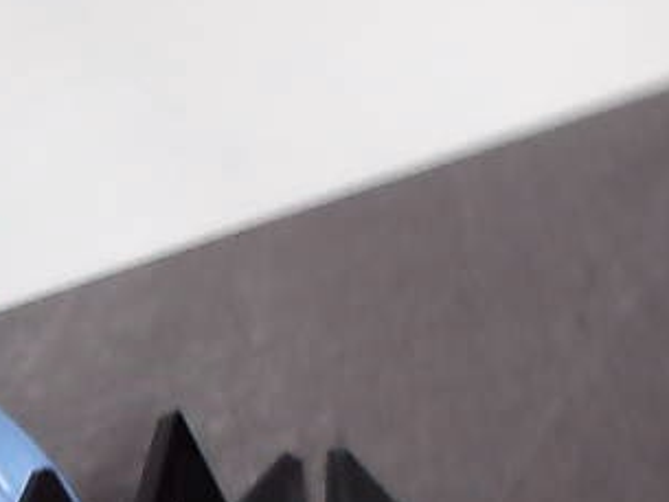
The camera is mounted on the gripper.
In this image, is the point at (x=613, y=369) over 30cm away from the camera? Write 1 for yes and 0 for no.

1

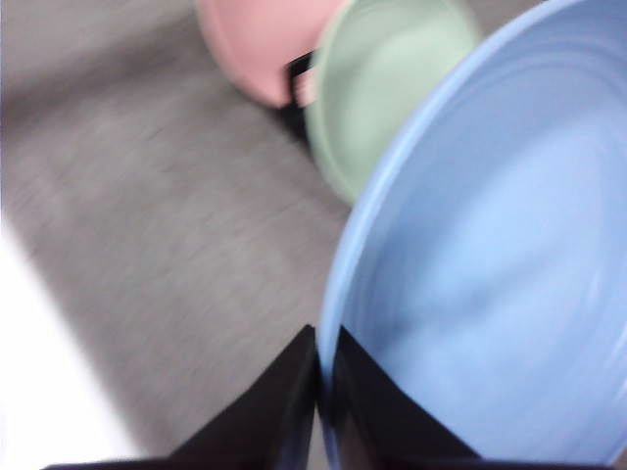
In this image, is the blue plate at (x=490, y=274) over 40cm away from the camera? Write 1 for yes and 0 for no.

0

